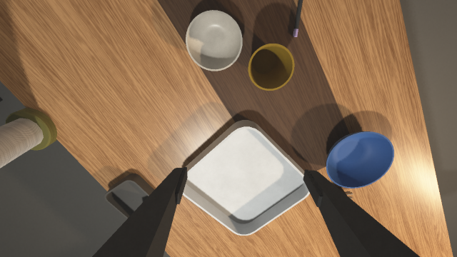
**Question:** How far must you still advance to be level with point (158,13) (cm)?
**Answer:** 34.3

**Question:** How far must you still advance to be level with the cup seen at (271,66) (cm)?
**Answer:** 34.0

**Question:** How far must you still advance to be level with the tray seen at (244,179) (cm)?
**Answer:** 34.5

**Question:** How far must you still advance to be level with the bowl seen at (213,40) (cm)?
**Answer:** 33.9

